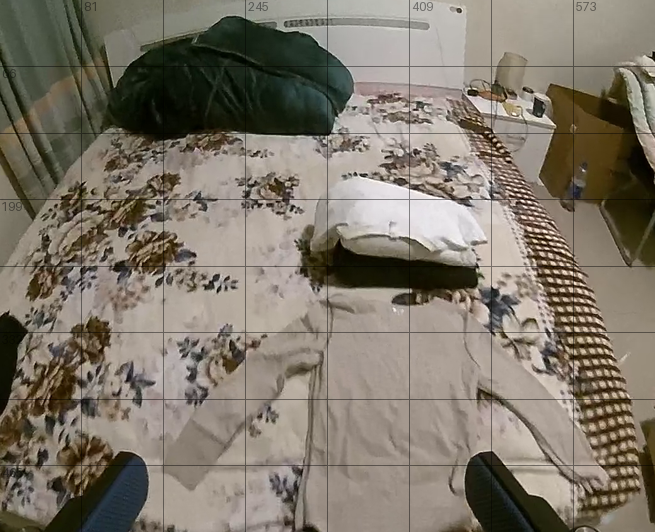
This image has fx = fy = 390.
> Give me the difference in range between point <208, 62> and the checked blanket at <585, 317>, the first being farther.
About 52.3 centimetres.
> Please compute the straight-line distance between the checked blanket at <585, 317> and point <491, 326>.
About 27.0 centimetres.
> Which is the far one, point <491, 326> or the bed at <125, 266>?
The bed at <125, 266>.
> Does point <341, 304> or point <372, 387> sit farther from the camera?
Point <341, 304>.
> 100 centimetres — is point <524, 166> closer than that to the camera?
No.
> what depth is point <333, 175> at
About 116.6 centimetres.
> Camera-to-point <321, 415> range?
About 64.7 centimetres.
